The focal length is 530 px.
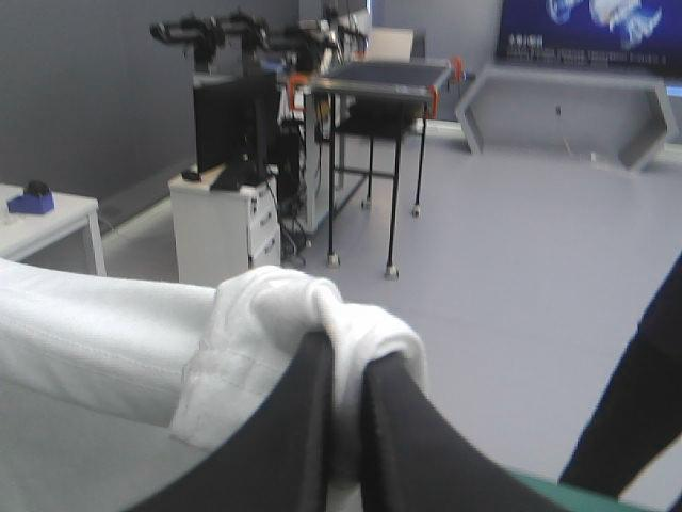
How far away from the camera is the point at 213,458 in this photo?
71 millimetres

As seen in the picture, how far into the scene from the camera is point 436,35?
4348 mm

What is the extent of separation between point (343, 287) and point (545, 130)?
260.6 centimetres

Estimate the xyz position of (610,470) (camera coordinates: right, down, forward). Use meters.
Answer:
(0.649, 0.576, 1.276)

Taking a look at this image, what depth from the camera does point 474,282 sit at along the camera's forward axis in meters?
2.763

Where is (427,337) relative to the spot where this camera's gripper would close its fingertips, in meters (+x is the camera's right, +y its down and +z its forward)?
(0.387, 0.439, 2.210)

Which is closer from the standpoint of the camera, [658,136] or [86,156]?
[86,156]

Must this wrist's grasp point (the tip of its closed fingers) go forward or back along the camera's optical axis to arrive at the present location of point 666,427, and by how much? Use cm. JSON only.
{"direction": "forward", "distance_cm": 102.6}

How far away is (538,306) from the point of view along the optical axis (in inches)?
101.39

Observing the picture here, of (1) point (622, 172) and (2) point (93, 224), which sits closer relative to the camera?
(2) point (93, 224)

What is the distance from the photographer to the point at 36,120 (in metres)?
2.587

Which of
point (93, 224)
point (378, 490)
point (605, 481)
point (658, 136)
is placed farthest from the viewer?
point (658, 136)

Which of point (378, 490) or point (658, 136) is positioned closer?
point (378, 490)

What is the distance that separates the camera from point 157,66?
10.796 ft

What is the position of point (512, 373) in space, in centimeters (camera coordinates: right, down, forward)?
(69.3, 57.5, 213.6)

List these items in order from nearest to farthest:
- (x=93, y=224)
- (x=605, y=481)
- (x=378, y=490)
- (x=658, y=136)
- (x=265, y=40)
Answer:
(x=378, y=490) → (x=605, y=481) → (x=93, y=224) → (x=265, y=40) → (x=658, y=136)

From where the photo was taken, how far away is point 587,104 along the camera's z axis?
4160 mm

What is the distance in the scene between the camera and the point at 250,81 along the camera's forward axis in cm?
231.1

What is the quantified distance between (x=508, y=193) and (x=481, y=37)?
1.323 m

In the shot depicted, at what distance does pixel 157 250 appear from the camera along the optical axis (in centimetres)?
304.0

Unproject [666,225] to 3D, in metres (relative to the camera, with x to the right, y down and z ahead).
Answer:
(2.114, -0.036, 3.443)

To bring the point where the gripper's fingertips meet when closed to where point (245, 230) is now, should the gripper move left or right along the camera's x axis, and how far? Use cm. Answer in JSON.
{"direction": "left", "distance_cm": 42.7}

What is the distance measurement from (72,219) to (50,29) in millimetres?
1115

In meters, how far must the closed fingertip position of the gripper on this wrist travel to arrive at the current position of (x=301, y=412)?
0.040

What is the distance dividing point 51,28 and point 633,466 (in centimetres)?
289.0

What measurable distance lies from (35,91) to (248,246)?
4.221 feet
